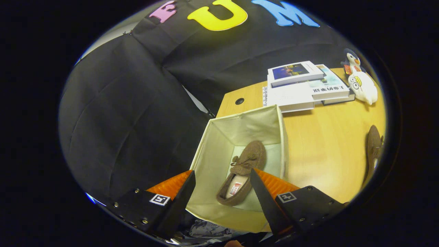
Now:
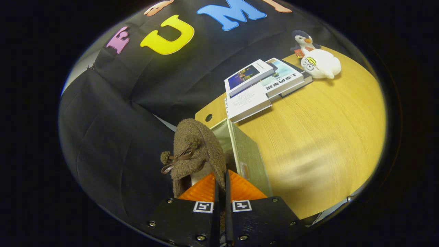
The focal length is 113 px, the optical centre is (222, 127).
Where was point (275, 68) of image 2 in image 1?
[325, 74]
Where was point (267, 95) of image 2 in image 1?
[313, 97]
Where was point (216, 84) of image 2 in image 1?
[256, 71]
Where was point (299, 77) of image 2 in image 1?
[346, 91]
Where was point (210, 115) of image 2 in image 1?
[242, 99]
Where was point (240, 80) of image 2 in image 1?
[286, 74]
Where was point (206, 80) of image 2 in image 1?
[248, 64]
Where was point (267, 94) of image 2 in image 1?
[313, 96]
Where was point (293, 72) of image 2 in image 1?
[341, 84]
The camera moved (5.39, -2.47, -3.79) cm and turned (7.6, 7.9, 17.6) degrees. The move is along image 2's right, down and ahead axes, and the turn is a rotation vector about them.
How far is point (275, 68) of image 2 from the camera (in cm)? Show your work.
Same point in image 1: (325, 74)
Lens distortion: too large to triangulate
Depth by eye ≈ 38.4 cm
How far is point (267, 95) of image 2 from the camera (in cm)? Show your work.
Same point in image 1: (313, 97)
Lens distortion: too large to triangulate
Depth by eye ≈ 36.3 cm
